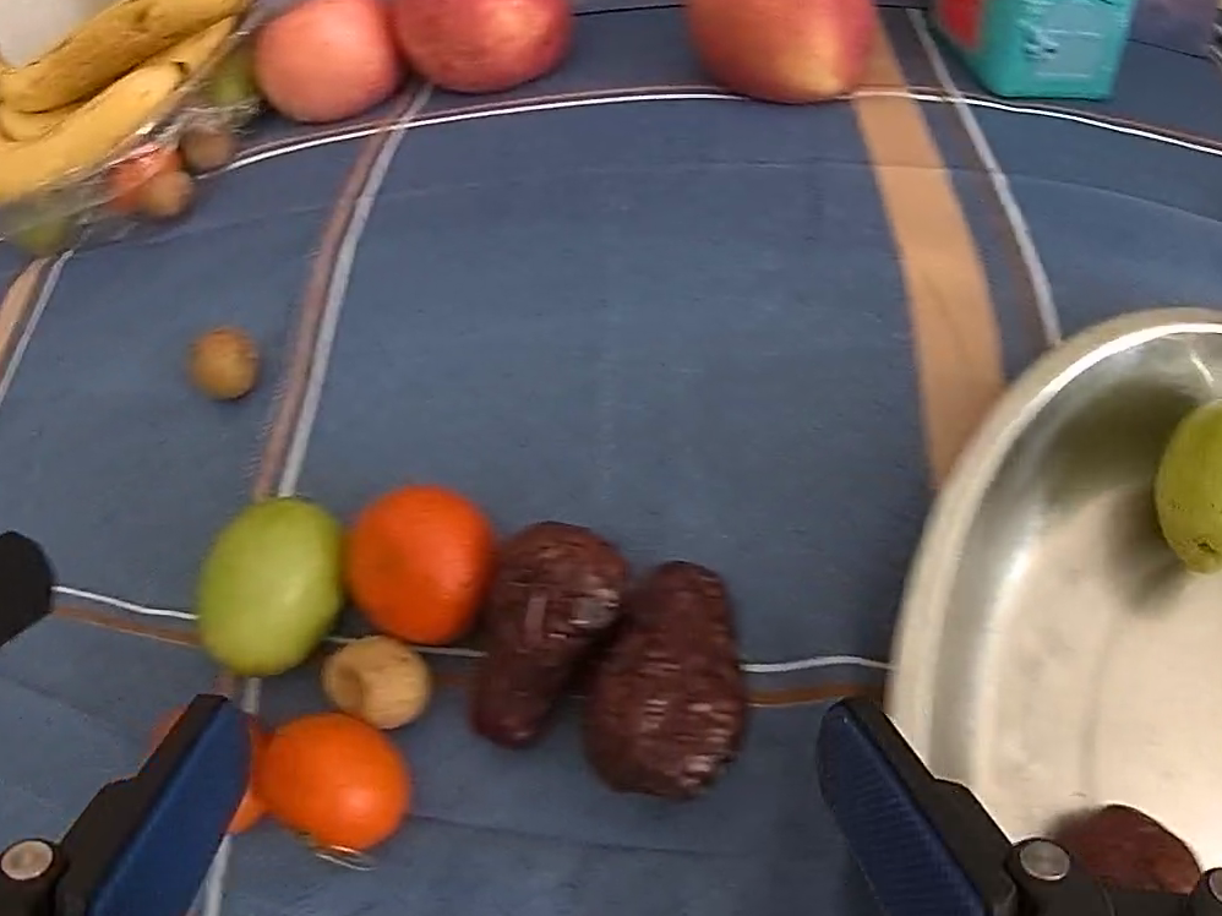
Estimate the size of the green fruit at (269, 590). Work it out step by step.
Actual span ~ 4.6 cm
Edges: (269, 500), (269, 675)
Span in pixels = 675 - 500 = 175 px
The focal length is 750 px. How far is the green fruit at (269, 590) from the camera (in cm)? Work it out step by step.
Distance from the camera = focal length * actual span / span in pixels = 750 * 4.6 / 175 = 19.7 cm
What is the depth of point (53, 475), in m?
0.266
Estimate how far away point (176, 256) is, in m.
0.302
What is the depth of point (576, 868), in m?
0.162
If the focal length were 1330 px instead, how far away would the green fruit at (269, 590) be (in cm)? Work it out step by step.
Distance from the camera = focal length * actual span / span in pixels = 1330 * 4.6 / 175 = 35.0 cm
